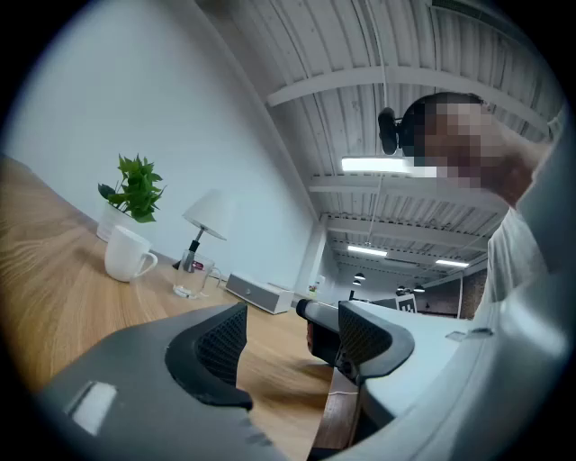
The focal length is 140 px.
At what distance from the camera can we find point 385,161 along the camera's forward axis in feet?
4.505

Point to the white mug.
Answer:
[125, 254]

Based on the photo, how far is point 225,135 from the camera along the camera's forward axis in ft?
3.658

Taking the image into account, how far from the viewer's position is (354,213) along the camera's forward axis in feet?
10.379

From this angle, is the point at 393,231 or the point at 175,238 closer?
the point at 175,238

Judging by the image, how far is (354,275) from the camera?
4.183 meters

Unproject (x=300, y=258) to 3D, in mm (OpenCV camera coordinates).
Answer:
(227, 585, 2821)

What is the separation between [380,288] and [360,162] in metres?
4.155

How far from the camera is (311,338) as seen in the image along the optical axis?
0.177 metres

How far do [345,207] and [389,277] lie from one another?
9.969ft

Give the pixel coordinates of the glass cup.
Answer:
(193, 277)

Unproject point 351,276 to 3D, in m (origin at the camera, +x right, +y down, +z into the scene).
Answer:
(2.069, 1.528, 4.180)

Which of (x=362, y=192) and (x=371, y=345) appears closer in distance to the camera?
(x=371, y=345)

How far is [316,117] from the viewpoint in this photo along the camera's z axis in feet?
5.282

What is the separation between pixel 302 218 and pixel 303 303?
8.651 ft

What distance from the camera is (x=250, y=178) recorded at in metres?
1.505

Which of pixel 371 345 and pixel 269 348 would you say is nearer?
pixel 371 345

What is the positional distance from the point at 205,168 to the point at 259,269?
4.504 ft

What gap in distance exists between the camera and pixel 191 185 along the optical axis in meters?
0.964
